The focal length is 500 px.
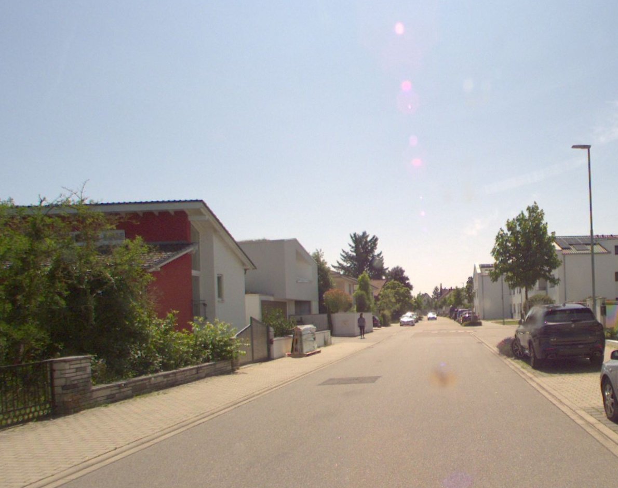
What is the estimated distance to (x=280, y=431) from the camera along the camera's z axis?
702cm

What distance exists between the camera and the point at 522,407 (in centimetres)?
736

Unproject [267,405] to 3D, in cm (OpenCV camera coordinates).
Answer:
(-70, 294, 944)

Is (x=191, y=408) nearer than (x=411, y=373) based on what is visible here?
Yes

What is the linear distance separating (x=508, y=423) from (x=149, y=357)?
30.0 ft

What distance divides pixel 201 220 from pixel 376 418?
17566 millimetres

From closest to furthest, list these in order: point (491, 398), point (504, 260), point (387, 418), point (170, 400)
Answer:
point (387, 418), point (491, 398), point (170, 400), point (504, 260)

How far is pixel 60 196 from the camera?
42.7 feet

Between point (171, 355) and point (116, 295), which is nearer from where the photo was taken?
point (116, 295)

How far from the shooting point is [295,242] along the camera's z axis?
38.8 m

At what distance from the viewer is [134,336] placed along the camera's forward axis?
501 inches

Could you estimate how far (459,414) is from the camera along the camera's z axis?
7.07 m

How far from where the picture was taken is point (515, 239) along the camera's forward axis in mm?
17329

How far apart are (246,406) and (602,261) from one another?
168 ft

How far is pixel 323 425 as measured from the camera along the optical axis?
7.05 meters

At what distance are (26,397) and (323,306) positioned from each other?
35768 millimetres

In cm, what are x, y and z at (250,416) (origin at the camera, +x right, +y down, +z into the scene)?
(-91, 283, 857)

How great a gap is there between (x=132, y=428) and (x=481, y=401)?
5483 mm

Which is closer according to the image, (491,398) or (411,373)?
(491,398)

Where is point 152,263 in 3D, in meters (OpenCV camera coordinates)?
(-3.41, 0.52, 12.95)

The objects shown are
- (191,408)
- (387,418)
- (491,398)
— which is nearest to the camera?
(387,418)

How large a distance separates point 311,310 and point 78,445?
35.9m

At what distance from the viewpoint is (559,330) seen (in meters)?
11.4
